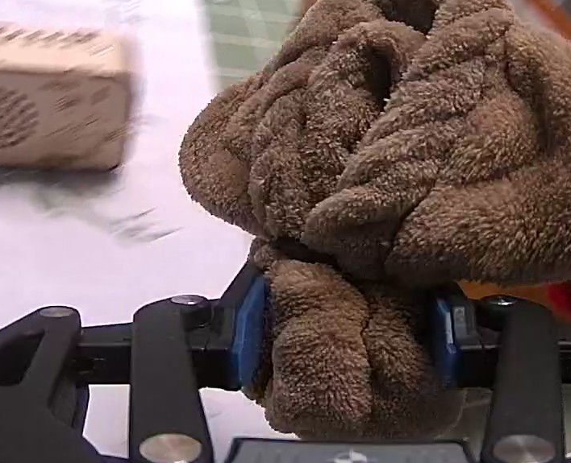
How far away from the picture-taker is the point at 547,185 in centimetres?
10.7

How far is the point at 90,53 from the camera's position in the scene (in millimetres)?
292

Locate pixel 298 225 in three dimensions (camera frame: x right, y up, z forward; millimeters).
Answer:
(3, 1, 135)

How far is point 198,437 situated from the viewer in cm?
6.7

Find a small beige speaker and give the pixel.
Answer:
(32, 109)

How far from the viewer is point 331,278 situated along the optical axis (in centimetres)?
13.2

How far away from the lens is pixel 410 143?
119 millimetres

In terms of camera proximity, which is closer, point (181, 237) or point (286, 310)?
point (286, 310)

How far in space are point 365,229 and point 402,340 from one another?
25 millimetres

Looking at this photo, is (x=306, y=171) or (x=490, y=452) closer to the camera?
(x=490, y=452)

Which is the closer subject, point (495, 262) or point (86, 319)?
point (495, 262)

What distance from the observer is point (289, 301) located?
13.0 cm

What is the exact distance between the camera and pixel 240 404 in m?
0.274

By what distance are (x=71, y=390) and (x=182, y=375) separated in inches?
0.88

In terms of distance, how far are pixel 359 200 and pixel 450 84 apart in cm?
3.1

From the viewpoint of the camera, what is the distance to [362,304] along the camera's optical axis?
0.129 metres

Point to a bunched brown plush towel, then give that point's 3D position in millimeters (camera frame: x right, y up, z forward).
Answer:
(419, 142), at (27, 18, 118)

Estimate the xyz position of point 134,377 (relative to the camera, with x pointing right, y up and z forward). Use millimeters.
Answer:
(-21, -21, 81)

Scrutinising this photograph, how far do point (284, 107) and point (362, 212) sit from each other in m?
0.037
